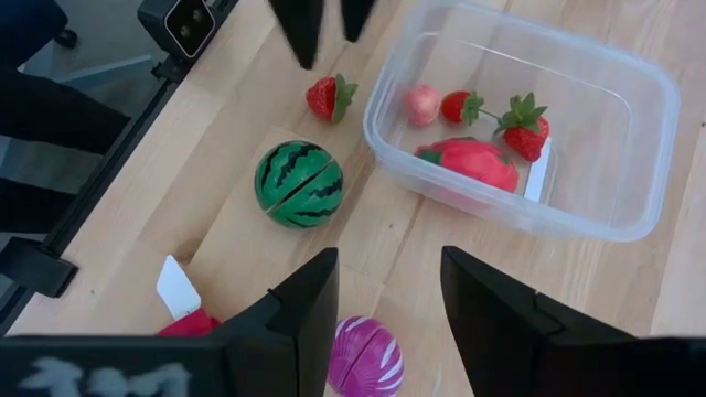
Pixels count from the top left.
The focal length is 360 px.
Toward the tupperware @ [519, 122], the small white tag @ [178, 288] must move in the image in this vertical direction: up.
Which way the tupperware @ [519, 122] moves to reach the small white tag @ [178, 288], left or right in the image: left.
